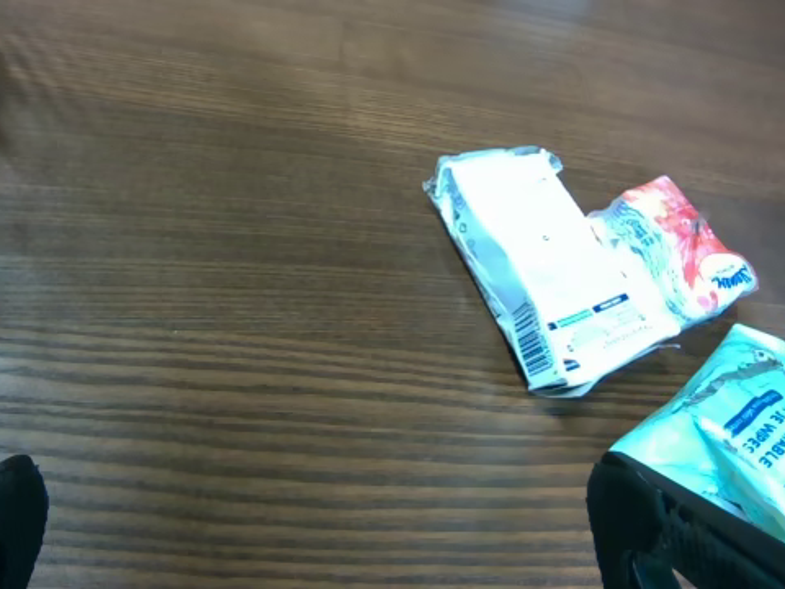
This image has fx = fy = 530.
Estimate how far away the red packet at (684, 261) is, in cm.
24.4
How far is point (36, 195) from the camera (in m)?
0.225
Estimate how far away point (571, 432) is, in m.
0.227
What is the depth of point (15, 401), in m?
0.184
